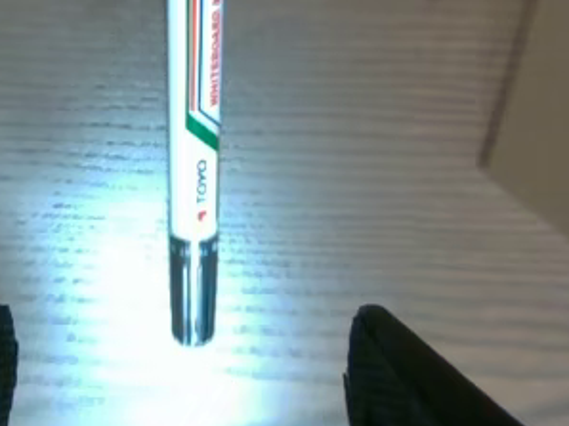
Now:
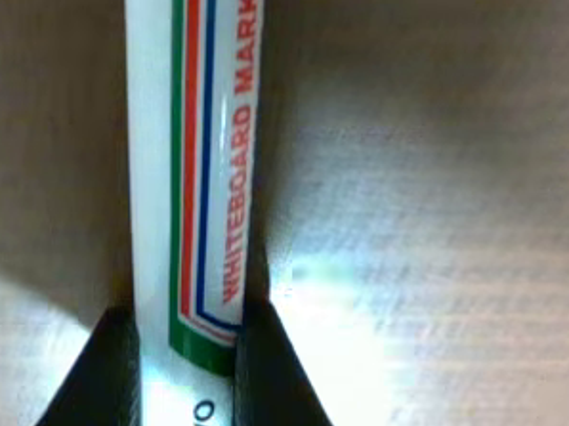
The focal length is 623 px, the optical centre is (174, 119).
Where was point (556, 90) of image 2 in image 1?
[378, 42]
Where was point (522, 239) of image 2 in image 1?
[367, 116]
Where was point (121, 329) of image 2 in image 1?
on the gripper
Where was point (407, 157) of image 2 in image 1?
[314, 71]
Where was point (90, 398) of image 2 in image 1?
on the gripper
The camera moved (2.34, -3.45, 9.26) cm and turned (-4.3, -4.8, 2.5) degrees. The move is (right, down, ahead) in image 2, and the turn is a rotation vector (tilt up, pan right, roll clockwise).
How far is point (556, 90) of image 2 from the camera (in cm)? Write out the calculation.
In image 1: (378, 42)
Lens distortion: small
Without the rotation = (378, 42) rotated by (4.3, 4.8, -2.5) degrees = (436, -20)
Shift in x = 436 − 556 = -120 px
Pixels from centre = 436 − 174 = 262 px
Depth = (focal length × move right − pixels from centre × move ahead) ÷ shift = (623 × 2.34 − 262 × 9.26) ÷ (-120) = (1457.82 − 2426.12) ÷ (-120) = -968.3 ÷ (-120) = 8.1 cm
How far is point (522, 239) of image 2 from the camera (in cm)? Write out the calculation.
In image 1: (367, 116)
Lens distortion: small
Without the rotation = (367, 116) rotated by (4.3, 4.8, -2.5) degrees = (425, 58)
Shift in y = 58 − 239 = -181 px
Pixels from centre = 58 − 119 = -61 px
Depth = (focal length × move down − pixels from centre × move ahead) ÷ shift = (623 × (-3.45) − (-61) × 9.26) ÷ (-181) = (-2149.35 − (-564.86)) ÷ (-181) = -1584.49 ÷ (-181) = 8.8 cm
